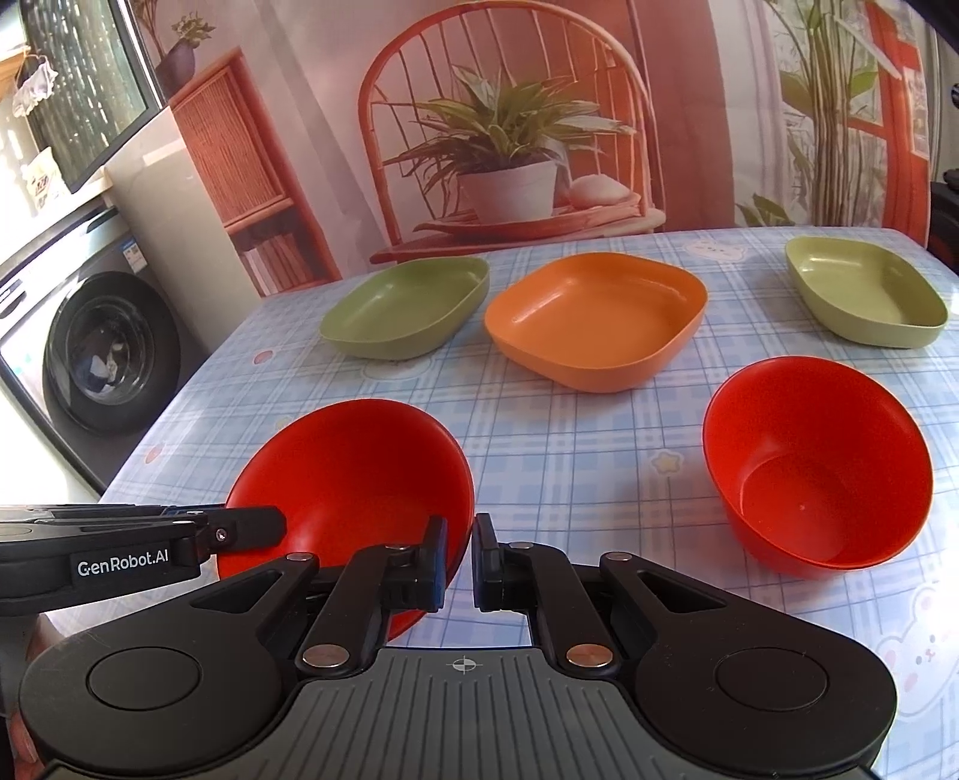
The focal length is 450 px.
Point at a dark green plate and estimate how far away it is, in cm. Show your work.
Pixel: (407, 306)
Opposite edges: (322, 338), (489, 285)
Apparent size = √((489 - 322)² + (338 - 285)²) = 175 px
Real size ≈ 15.6 cm
Distance = focal length · real size / apparent size = 450 · 15.6 / 175 = 40.1 cm
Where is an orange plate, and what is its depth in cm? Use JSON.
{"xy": [596, 317], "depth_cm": 33.0}
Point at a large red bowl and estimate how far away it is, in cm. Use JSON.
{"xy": [359, 473], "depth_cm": 19.9}
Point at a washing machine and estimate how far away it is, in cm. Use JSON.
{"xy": [90, 348], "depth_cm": 101.2}
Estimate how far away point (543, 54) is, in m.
0.43
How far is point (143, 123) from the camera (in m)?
0.92
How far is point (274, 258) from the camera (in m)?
0.74
